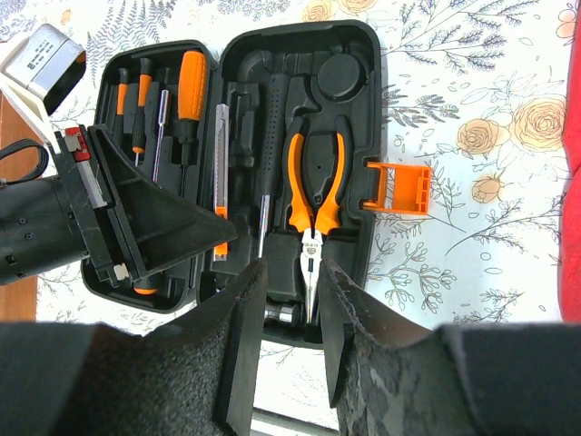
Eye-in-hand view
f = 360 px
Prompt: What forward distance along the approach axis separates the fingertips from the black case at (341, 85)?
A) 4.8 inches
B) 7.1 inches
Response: B

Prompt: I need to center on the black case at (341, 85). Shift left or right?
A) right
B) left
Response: A

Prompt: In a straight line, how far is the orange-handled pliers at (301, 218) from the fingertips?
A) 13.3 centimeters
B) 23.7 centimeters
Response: A

